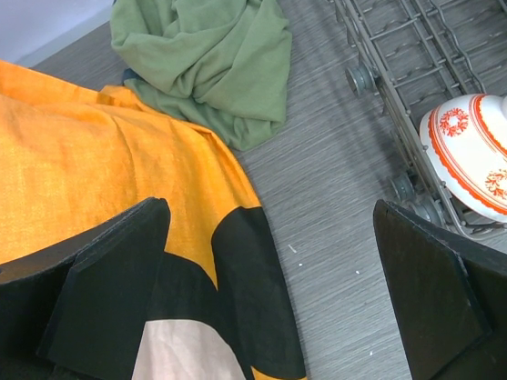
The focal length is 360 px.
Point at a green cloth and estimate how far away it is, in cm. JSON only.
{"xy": [201, 35], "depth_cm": 34.1}
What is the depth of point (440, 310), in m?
0.092
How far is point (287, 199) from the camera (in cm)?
37.1
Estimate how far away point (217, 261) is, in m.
0.316
